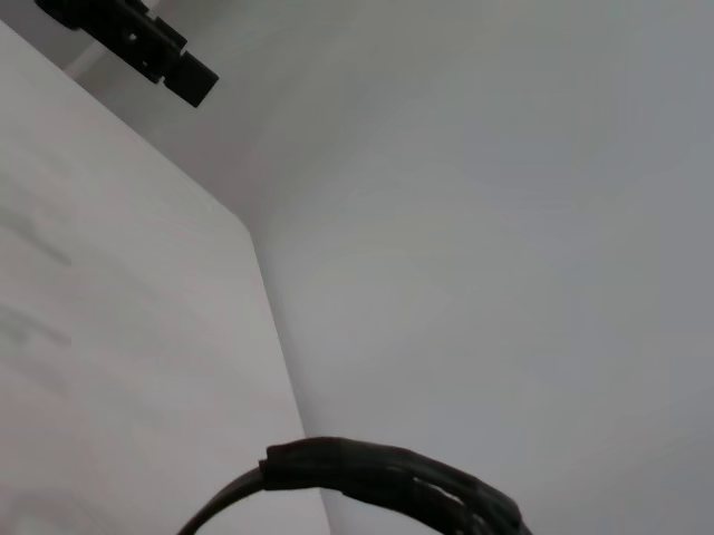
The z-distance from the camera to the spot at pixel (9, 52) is 516 mm.
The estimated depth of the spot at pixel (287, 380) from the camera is 585 mm.
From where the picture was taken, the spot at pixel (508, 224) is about 559 mm away.
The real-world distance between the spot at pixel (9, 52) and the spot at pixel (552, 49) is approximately 456 mm.
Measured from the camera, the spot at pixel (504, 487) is 457 mm away.
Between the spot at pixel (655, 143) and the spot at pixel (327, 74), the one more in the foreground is the spot at pixel (655, 143).
